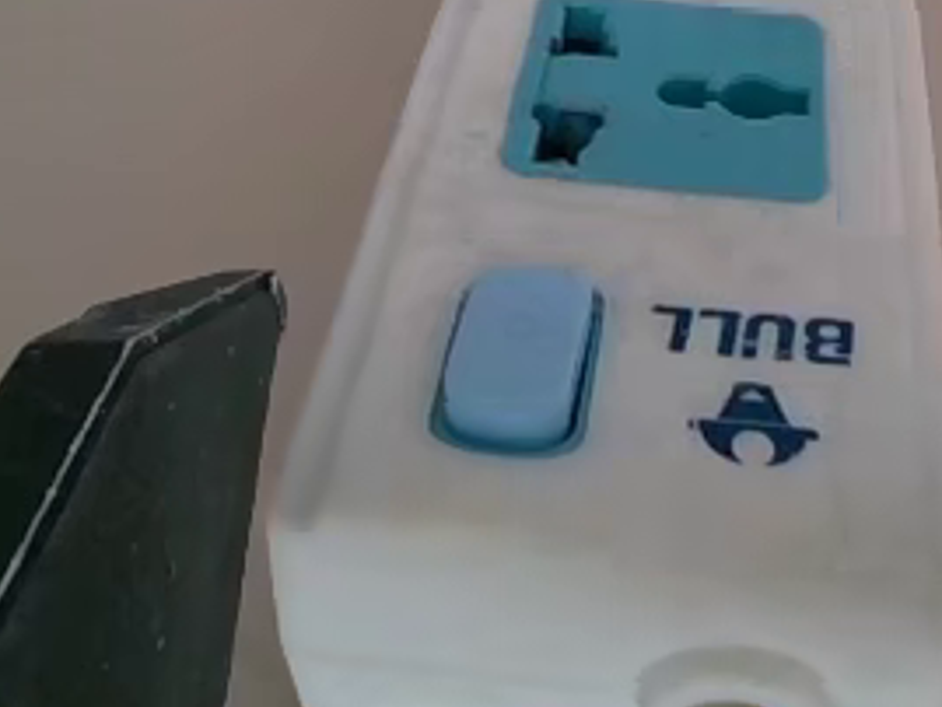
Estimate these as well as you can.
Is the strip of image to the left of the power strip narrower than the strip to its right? no
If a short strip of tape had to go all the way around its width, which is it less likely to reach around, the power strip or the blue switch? the power strip
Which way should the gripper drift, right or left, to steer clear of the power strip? left
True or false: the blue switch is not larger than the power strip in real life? true
